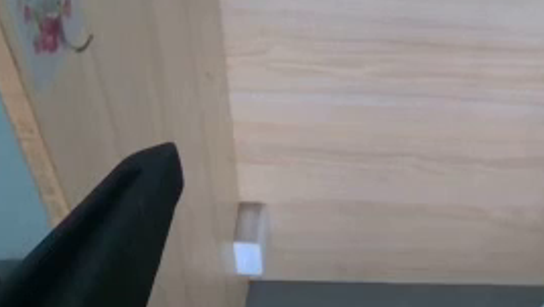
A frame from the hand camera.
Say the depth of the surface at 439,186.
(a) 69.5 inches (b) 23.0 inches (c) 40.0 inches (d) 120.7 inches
c
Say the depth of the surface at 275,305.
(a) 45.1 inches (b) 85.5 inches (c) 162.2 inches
a
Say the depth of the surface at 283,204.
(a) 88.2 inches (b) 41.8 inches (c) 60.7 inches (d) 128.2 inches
b
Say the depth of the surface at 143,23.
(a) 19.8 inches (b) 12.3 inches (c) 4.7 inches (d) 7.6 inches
a
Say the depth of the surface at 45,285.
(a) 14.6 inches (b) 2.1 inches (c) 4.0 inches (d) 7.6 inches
c
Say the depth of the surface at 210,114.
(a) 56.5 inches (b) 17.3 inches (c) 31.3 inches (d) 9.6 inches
c
